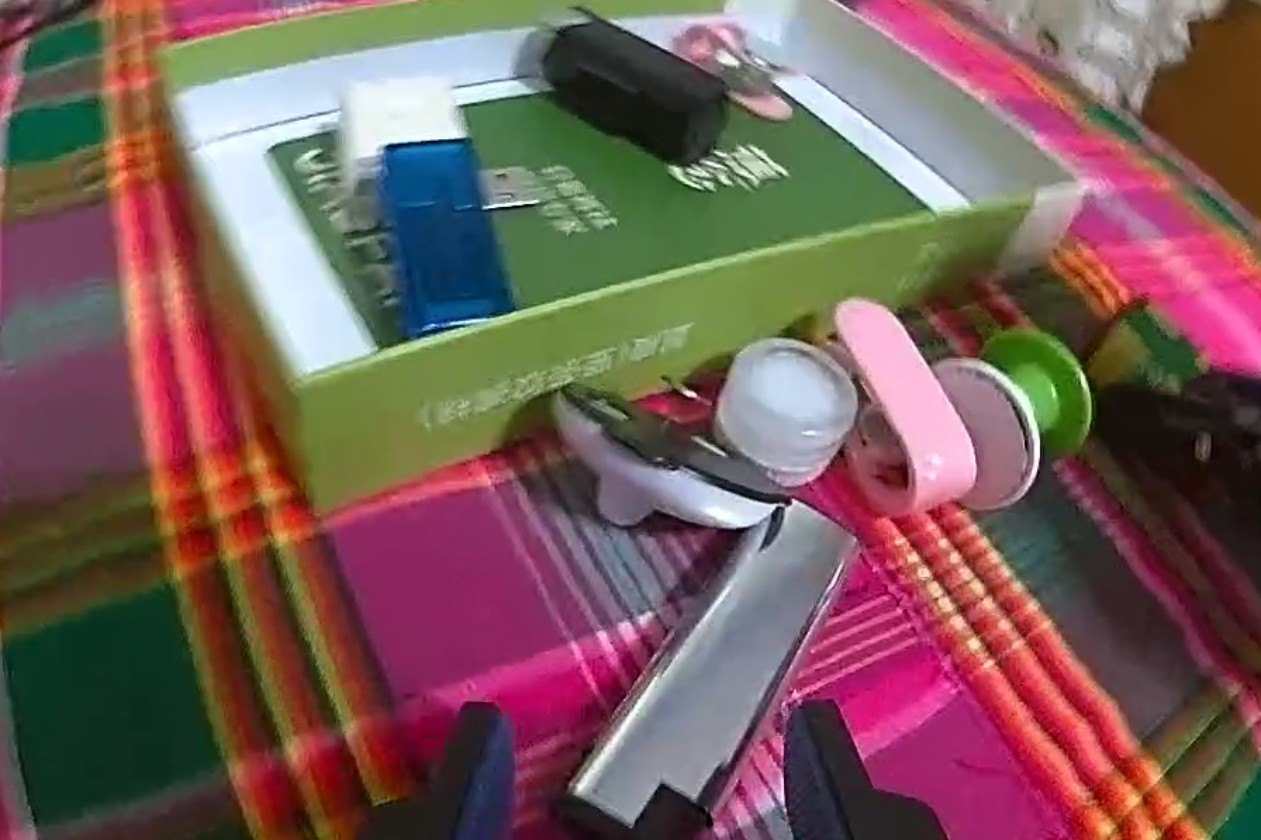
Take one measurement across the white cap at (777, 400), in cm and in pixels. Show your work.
Actual size ≈ 2.7 cm
Edge pixels: (728, 367), (841, 444)
Apparent size = √((841 − 728)² + (444 − 367)²) = 137 px
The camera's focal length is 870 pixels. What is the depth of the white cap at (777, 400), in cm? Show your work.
Distance = focal length × actual size / apparent size = 870 × 2.7 / 137 = 17.1 cm
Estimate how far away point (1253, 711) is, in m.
0.168
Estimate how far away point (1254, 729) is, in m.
0.165
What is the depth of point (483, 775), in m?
0.098
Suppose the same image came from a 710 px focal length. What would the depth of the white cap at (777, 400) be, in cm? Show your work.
Distance = focal length × actual size / apparent size = 710 × 2.7 / 137 = 14.0 cm
